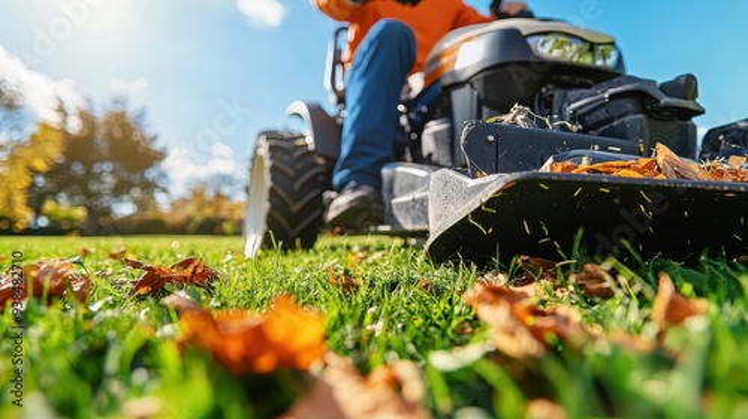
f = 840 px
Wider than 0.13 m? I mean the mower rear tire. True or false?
True.
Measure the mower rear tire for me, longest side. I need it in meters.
0.40 m.
